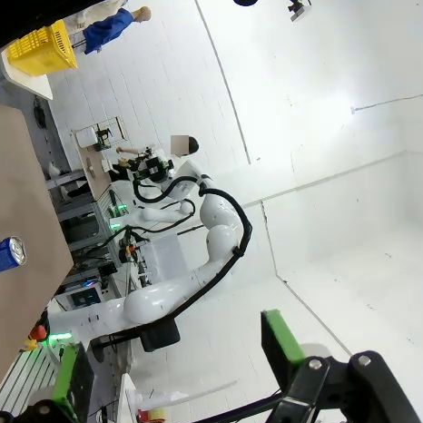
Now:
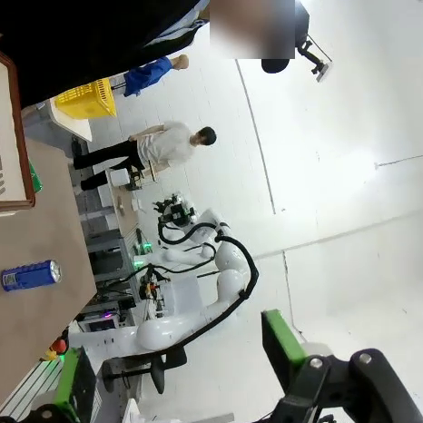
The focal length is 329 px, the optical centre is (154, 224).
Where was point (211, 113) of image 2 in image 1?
[177, 66]
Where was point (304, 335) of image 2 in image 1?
[290, 285]
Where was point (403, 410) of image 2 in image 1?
on the gripper
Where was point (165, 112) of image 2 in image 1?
[130, 68]
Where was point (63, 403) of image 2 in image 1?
on the gripper
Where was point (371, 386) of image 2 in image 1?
on the gripper
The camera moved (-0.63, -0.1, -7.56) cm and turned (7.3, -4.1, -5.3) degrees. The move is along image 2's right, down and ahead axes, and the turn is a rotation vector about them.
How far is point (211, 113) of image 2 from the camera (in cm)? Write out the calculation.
In image 1: (177, 66)
Lens distortion: too large to triangulate
Estimated depth ≈ 356.8 cm
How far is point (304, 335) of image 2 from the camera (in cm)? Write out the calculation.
In image 1: (290, 285)
Lens distortion: too large to triangulate
Estimated depth ≈ 346.8 cm
